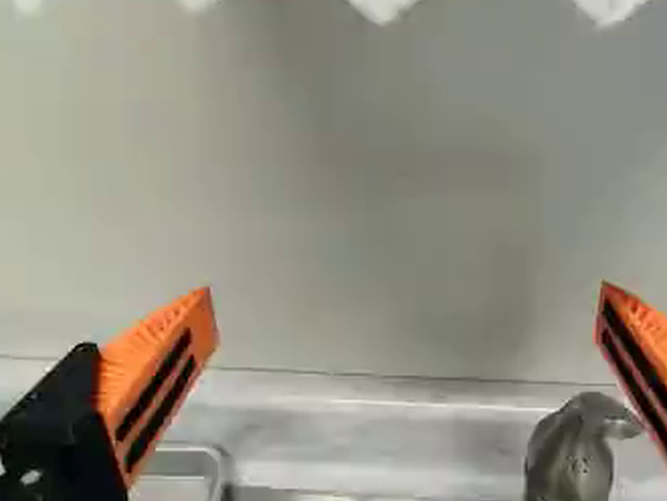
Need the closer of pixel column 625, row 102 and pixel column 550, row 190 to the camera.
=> It looks like pixel column 625, row 102 is nearer.
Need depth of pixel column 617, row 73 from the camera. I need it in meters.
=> It's 0.226 m away.
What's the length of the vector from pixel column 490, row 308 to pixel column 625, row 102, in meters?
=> My estimate is 0.177 m.
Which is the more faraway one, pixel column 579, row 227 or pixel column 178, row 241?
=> Pixel column 178, row 241, it's more distant.
